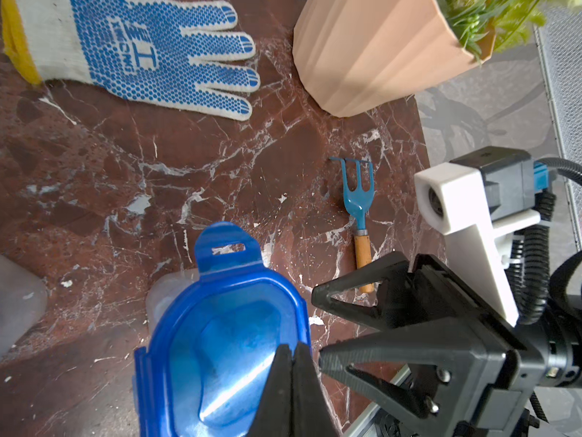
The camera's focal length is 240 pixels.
From where this photo was taken, how far away is the wooden handle at x=362, y=251?
[A] 0.169 meters
[B] 1.685 meters
[C] 0.364 meters
[D] 0.783 meters

[C]

What's the distance to the spot at x=470, y=177 from the camera position?
[A] 0.122 meters
[B] 0.573 meters
[C] 0.264 meters
[D] 1.242 meters

[A]

Depth estimate for the spot at x=510, y=393, please.
[A] 0.121 meters
[B] 0.190 meters

[A]

